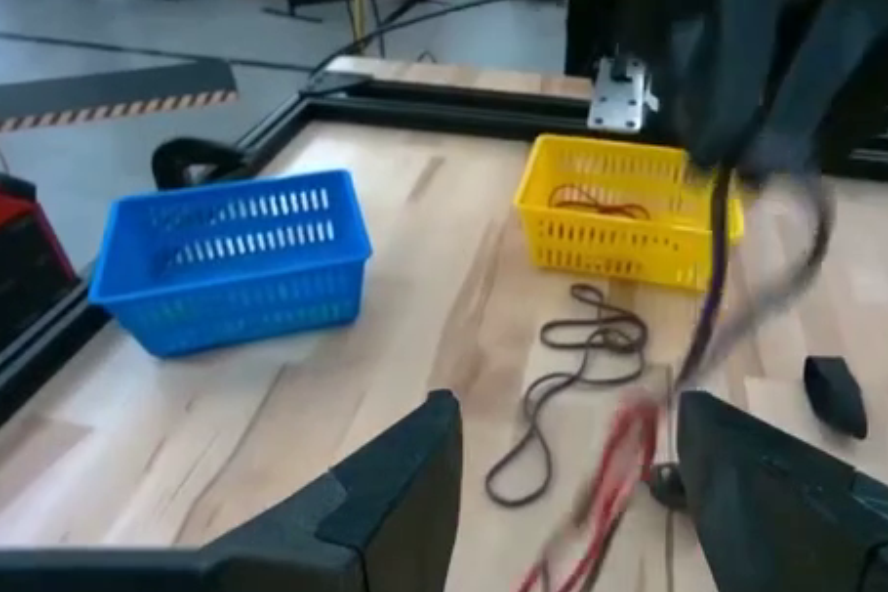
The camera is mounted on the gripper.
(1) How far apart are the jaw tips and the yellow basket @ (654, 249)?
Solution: about 33.1 centimeters
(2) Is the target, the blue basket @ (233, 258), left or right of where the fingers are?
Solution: left
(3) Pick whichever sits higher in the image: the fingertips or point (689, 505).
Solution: the fingertips
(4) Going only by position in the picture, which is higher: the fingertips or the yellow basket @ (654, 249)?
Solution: the yellow basket @ (654, 249)
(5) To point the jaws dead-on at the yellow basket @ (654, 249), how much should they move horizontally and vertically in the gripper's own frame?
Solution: right 8.2 centimeters, then down 5.3 centimeters
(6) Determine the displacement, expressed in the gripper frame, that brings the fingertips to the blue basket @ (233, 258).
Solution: left 21.3 centimeters, then down 6.6 centimeters, then forward 33.7 centimeters
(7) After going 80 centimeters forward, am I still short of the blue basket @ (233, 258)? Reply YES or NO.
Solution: NO
